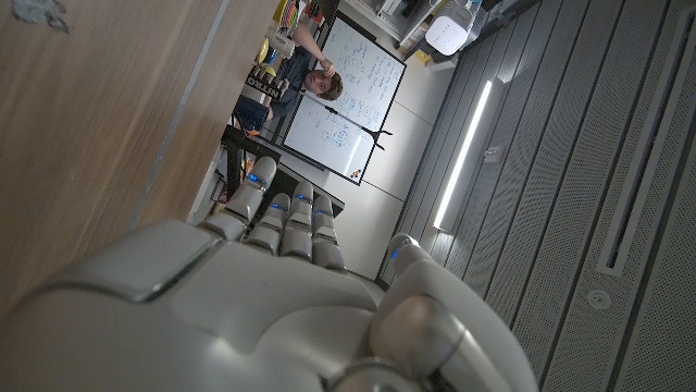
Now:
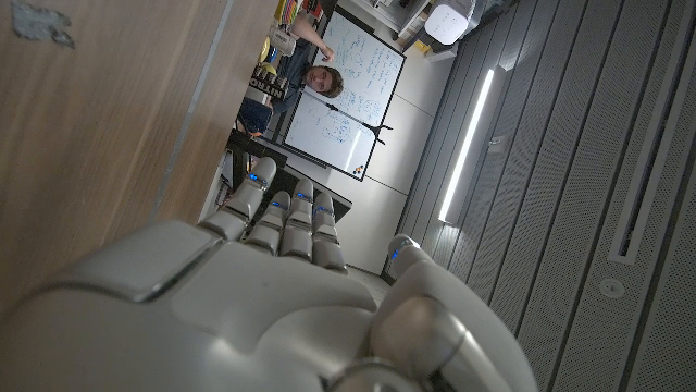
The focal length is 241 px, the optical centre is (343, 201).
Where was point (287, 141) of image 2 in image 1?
[286, 142]
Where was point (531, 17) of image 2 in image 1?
[529, 32]
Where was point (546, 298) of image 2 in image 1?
[536, 308]
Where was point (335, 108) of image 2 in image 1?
[335, 111]
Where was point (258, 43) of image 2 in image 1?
[255, 42]
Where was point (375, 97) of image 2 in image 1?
[375, 103]
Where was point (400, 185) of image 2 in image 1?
[397, 191]
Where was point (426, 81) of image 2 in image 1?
[426, 89]
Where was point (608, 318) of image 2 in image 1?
[595, 329]
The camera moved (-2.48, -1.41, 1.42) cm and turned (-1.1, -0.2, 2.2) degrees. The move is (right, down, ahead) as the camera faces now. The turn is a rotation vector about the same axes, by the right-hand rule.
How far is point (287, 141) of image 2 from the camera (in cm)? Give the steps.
Match in image 1: (286, 142)
Lens distortion: small
Without the rotation = (286, 142) rotated by (1.1, 0.2, -2.2) degrees = (284, 139)
Shift in x = 284 − 287 = -3 px, too small to triangulate
Depth by eye ≈ 206.5 cm
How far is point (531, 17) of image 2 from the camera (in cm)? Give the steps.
Match in image 1: (529, 32)
Lens distortion: small, but non-square pixels can throw off triangulation
Depth by eye ≈ 191.6 cm
